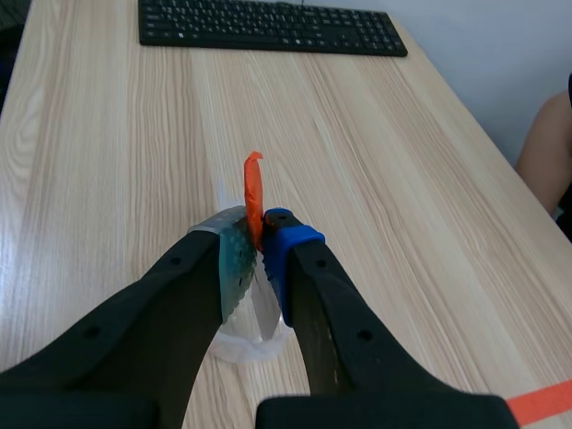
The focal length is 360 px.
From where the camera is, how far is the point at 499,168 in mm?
464

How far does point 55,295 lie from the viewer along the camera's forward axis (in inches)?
11.16

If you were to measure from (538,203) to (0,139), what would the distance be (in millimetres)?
606

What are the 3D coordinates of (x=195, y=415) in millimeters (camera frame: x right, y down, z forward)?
(-63, 141, 252)

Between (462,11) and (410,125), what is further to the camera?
(462,11)

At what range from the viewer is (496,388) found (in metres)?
0.296

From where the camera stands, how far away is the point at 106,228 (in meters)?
0.323

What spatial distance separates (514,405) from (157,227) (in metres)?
0.342

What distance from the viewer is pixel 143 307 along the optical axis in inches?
2.82

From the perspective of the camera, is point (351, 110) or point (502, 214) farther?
point (351, 110)

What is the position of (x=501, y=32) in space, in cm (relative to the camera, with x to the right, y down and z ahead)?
(36.2, -30.6, 58.9)

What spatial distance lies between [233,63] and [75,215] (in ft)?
0.962

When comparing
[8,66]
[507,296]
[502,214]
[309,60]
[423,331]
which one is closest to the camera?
[423,331]

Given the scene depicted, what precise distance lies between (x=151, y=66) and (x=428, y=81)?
40.8 cm

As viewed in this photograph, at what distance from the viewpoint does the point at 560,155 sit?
481 millimetres

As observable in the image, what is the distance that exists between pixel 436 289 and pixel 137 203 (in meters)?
0.296

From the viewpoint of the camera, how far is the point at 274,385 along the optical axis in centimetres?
27.2

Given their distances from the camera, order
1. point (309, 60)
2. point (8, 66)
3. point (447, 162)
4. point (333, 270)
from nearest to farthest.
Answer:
point (333, 270), point (447, 162), point (309, 60), point (8, 66)

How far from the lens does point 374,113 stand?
48.3cm

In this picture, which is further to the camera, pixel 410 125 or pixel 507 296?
pixel 410 125

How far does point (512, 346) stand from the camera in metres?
0.319

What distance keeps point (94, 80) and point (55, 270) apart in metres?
0.250

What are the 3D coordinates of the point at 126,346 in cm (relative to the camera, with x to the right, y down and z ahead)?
(-2.8, 2.4, 6.5)
